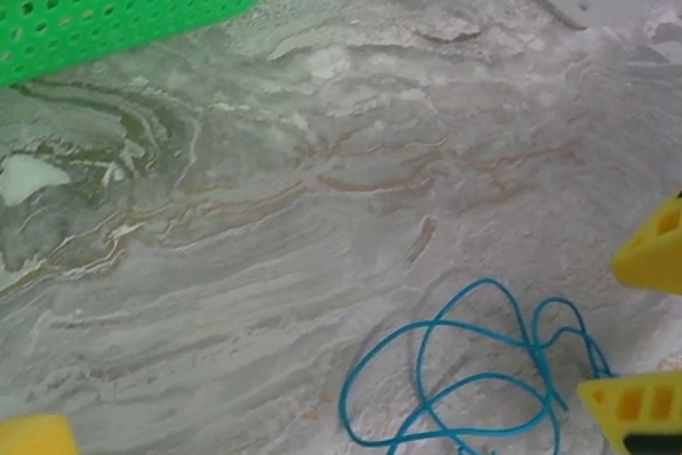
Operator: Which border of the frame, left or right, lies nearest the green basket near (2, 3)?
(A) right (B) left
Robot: (B) left
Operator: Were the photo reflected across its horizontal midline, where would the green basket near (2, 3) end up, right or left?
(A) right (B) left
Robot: (B) left
